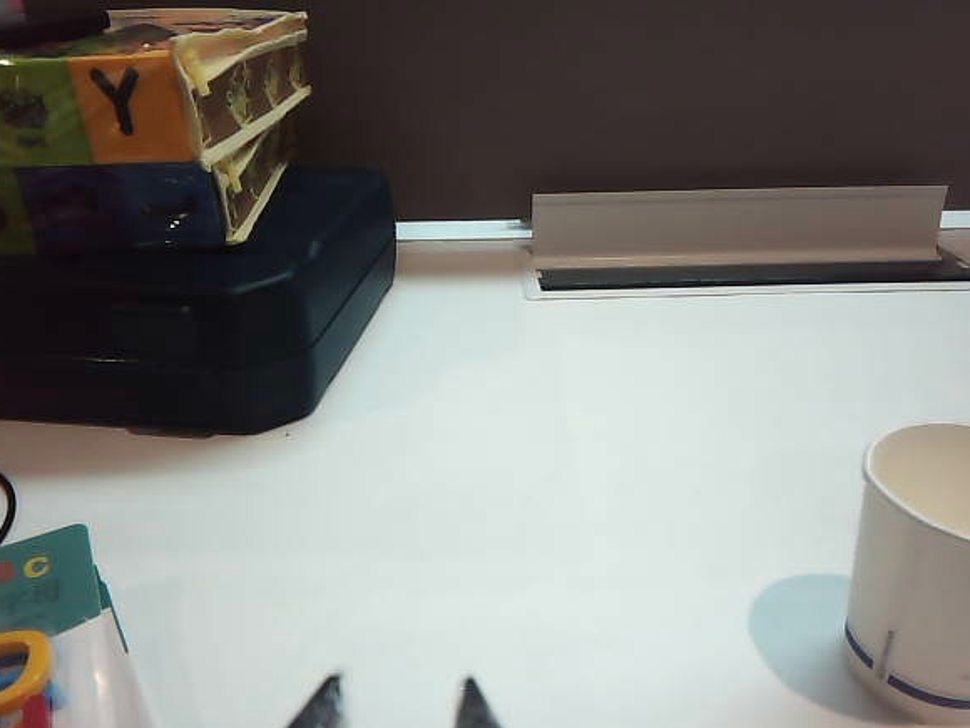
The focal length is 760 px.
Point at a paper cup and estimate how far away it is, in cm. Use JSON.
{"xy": [929, 571], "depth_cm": 23.4}
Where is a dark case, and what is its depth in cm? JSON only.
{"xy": [178, 320], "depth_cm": 39.9}
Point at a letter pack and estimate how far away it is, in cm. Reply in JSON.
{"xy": [0, 671], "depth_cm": 24.2}
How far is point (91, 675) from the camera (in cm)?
25.1
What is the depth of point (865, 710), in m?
0.269
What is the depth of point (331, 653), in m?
0.295
